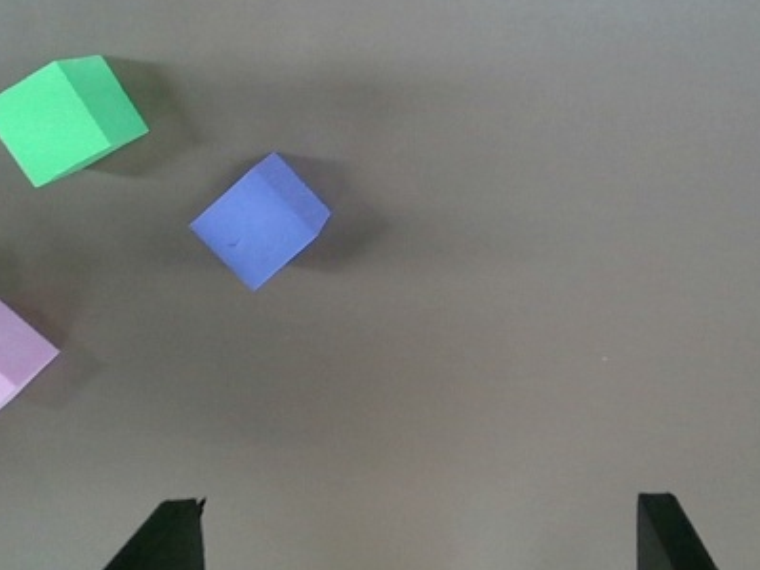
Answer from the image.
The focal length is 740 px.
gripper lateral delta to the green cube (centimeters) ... 24.0 to the left
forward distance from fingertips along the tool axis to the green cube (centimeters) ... 31.0
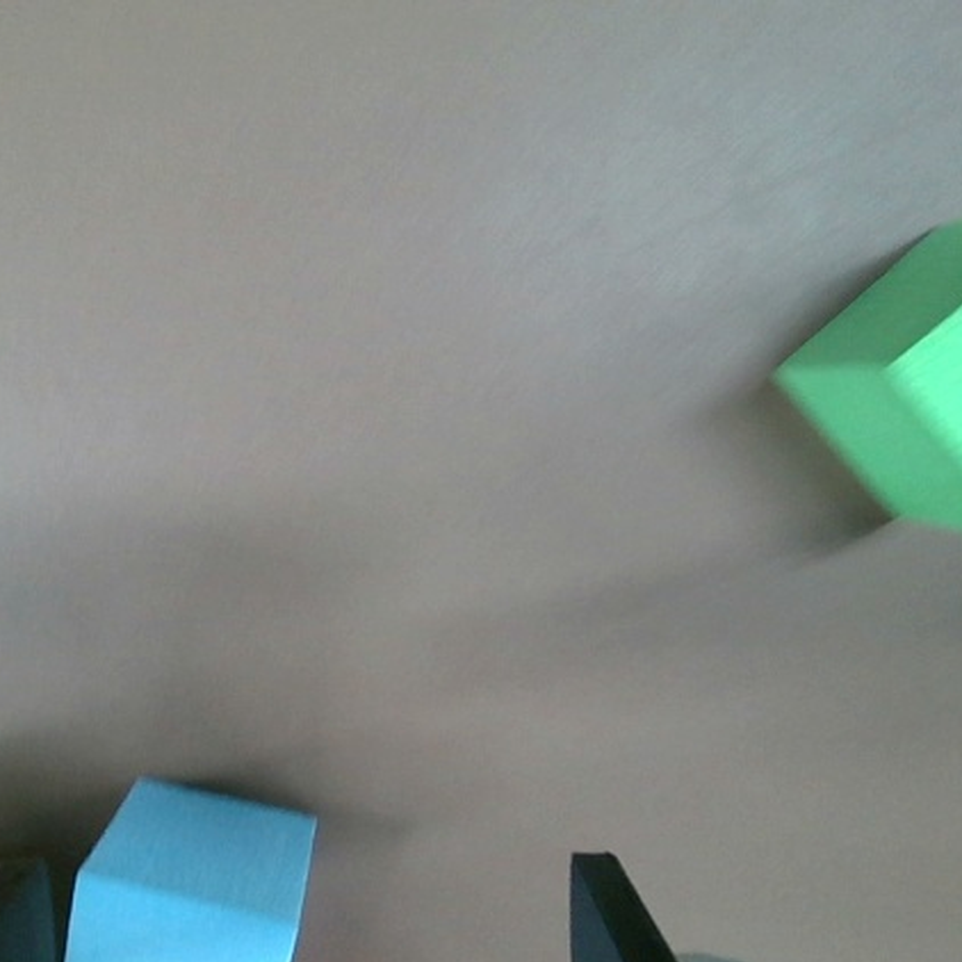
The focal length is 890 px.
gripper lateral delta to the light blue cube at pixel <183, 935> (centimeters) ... 3.5 to the left
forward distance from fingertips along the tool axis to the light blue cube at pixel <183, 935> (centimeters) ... 5.2
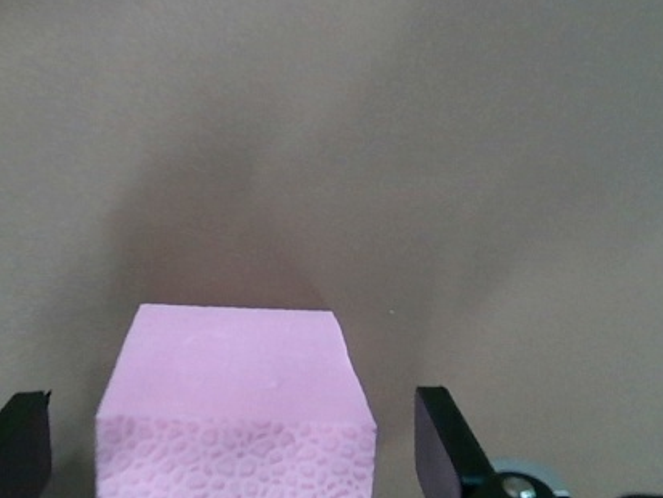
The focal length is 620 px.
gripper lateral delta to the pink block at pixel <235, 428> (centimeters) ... 0.3 to the right
